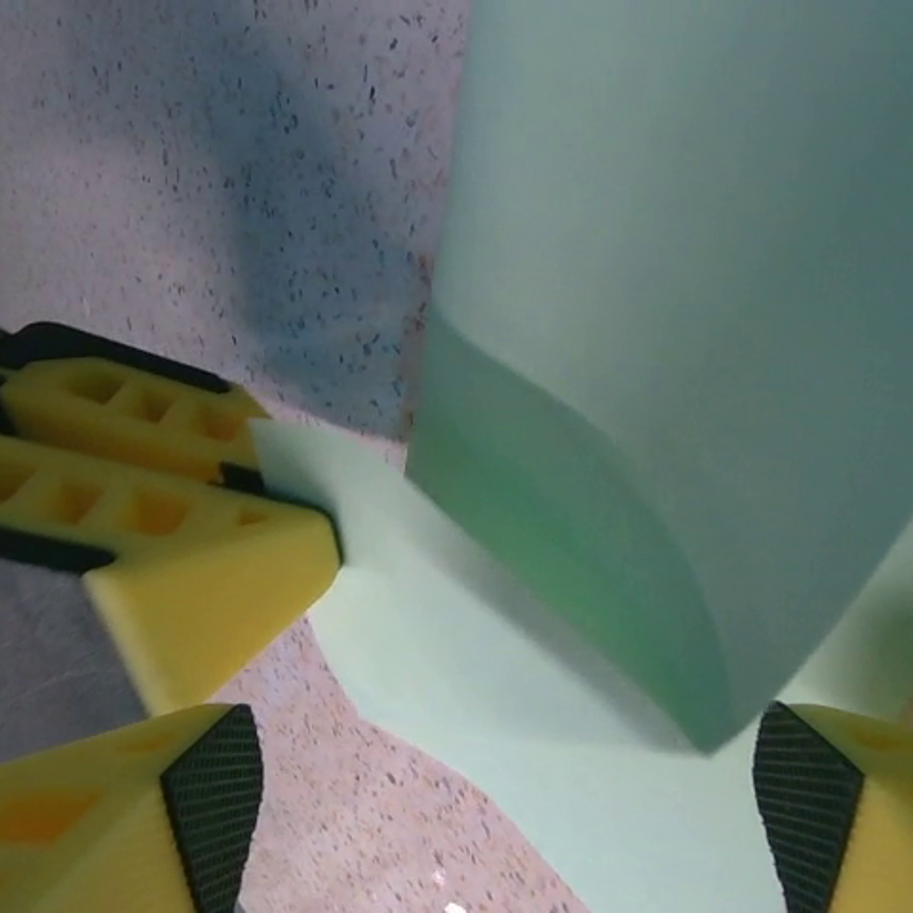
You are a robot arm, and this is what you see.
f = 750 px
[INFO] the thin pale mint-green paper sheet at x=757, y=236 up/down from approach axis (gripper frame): 6 cm up
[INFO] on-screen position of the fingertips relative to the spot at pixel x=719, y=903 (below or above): above
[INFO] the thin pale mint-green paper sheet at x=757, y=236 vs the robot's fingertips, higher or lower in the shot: higher
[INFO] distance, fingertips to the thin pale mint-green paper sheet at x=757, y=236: 7 cm
